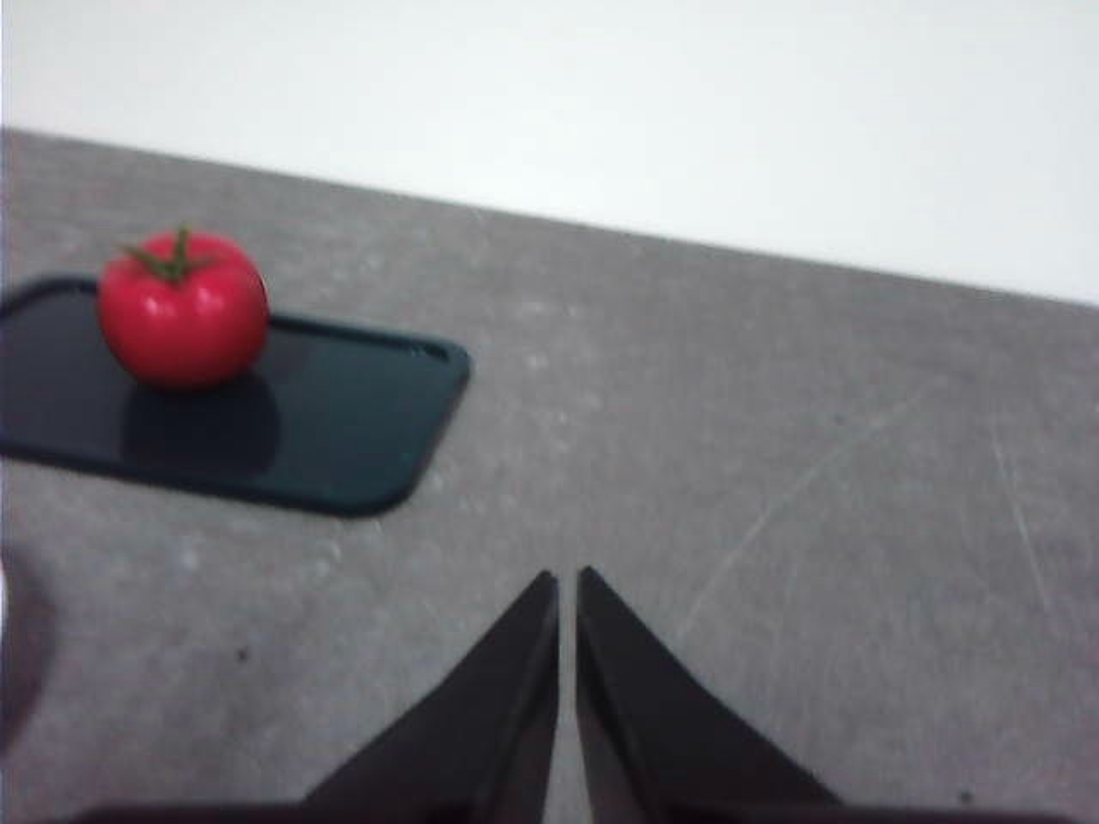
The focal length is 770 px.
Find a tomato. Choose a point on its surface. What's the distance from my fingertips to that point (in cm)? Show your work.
Where the fingertips would meet: pixel (569, 595), depth ≈ 12.3 cm
Tomato: pixel (184, 311), depth ≈ 36.2 cm
Ahead = object depth - fingertip depth = 36.2 - 12.3 = 23.9 cm
Right of the fingertips ≈ -17.7 cm
Down from the fingertips ≈ -7.5 cm
Distance = sqrt(ahead^2 + right^2 + down^2) = sqrt(23.9^2 + (-17.7)^2 + (-7.5)^2) = 30.7 cm
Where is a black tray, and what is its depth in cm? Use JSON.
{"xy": [342, 430], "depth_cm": 38.5}
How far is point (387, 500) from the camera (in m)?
0.34
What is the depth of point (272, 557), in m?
0.31
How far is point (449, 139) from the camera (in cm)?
69.6
